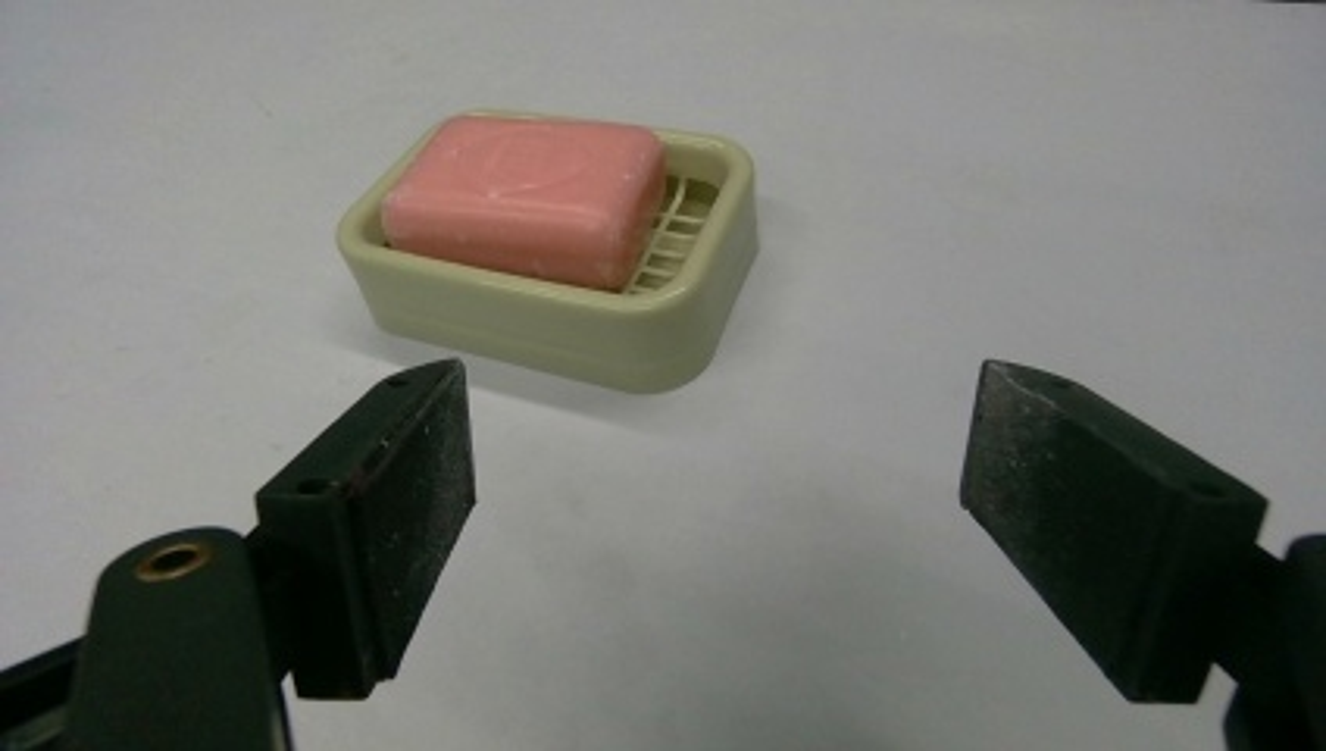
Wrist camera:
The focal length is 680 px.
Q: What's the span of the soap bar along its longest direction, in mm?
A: Probably 76 mm.
